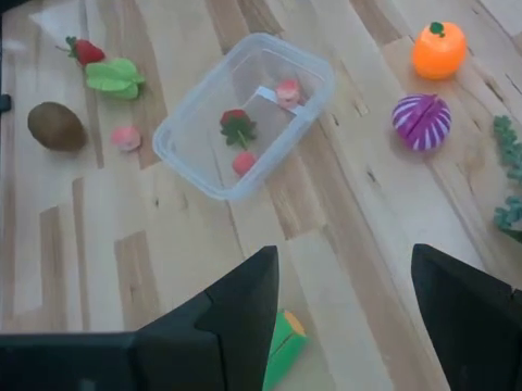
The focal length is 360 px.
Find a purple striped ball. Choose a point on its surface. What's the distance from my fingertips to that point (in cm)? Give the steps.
Where the fingertips would meet: pixel (347, 258), depth: about 10.9 cm
Purple striped ball: pixel (421, 112), depth: about 31.8 cm
Ahead = object depth - fingertip depth = 31.8 - 10.9 = 20.9 cm
Right of the fingertips: about 8.7 cm
Down from the fingertips: about -9.6 cm
Total distance = sqrt(ahead^2 + right^2 + down^2) = sqrt(20.9^2 + 8.7^2 + (-9.6)^2) = 24.6 cm
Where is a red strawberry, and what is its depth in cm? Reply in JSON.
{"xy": [85, 52], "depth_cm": 46.5}
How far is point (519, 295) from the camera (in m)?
0.071
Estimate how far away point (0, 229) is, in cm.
41.1
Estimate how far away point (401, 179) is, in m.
0.347
